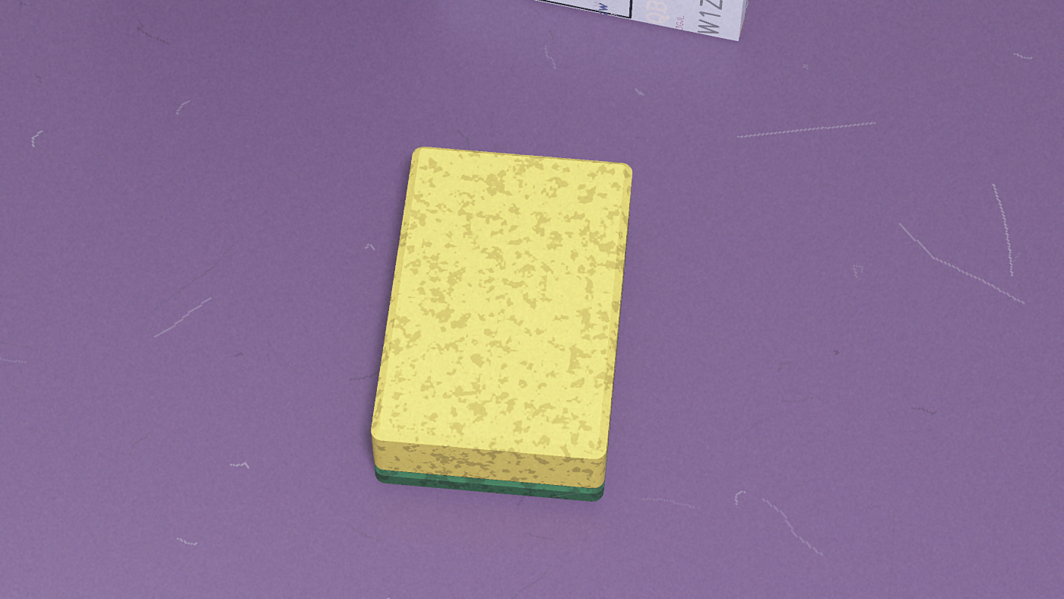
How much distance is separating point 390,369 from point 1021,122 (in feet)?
0.638

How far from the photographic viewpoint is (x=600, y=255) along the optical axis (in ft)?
2.133

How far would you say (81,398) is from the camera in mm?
655

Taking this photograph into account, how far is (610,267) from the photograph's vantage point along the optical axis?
0.648m

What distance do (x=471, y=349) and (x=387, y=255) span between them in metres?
0.055

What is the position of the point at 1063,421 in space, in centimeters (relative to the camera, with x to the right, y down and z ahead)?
(13.5, 3.1, 65.3)

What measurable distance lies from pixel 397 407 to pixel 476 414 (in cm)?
1.9

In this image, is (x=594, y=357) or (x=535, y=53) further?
(x=535, y=53)

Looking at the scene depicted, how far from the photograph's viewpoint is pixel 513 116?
0.704 meters

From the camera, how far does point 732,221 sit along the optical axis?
0.686 meters

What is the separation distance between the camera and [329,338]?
0.665 meters

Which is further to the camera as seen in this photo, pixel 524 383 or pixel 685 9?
pixel 685 9

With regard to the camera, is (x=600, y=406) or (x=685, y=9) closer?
(x=600, y=406)

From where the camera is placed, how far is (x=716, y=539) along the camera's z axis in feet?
2.082

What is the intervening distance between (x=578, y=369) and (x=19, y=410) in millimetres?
144

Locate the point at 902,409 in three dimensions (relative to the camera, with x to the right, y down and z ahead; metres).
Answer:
(0.094, 0.028, 0.655)

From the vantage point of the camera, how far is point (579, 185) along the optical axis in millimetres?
662
